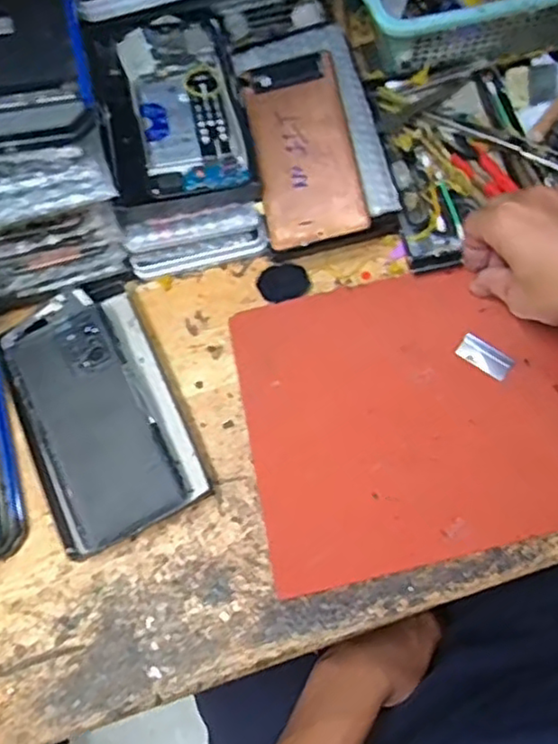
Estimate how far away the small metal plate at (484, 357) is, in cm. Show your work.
Edge pixels: (461, 341), (509, 372)
Actual size across the view: about 4.1 cm
Apparent size = sqrt((509 - 461)^2 + (372 - 341)^2) = 57 px
Focal length: about 650 px
Depth = focal length * actual size / apparent size = 650 * 4.1 / 57 = 46.8 cm
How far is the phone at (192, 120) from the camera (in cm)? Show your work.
Edge pixels: (164, 20), (206, 190)
Actual size across the view: about 13.3 cm
Apparent size = sqrt((206 - 164)^2 + (190 - 20)^2) = 175 px
Depth = focal length * actual size / apparent size = 650 * 13.3 / 175 = 49.4 cm
